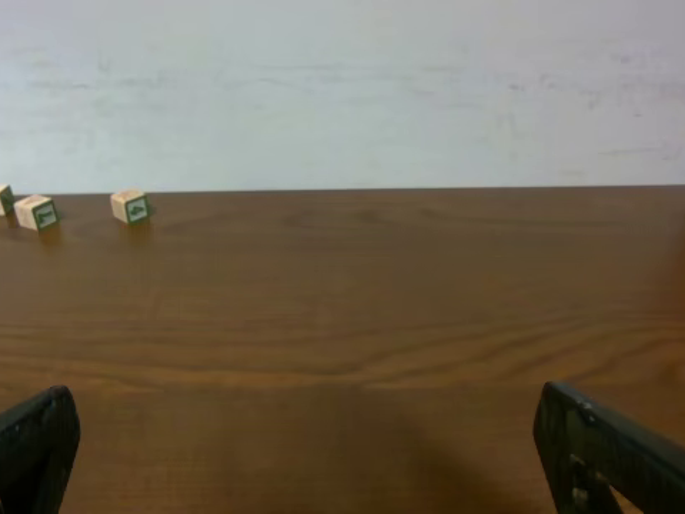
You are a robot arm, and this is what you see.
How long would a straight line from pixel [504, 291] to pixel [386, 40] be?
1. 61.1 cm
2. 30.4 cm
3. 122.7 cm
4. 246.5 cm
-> 2
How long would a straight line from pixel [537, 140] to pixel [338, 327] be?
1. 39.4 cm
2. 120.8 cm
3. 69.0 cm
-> 1
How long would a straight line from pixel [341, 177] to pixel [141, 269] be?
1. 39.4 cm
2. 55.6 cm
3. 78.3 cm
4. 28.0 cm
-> 4
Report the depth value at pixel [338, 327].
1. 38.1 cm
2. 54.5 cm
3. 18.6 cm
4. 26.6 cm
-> 1
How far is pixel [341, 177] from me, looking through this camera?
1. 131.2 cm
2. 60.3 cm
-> 2
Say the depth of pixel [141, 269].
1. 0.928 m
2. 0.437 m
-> 2
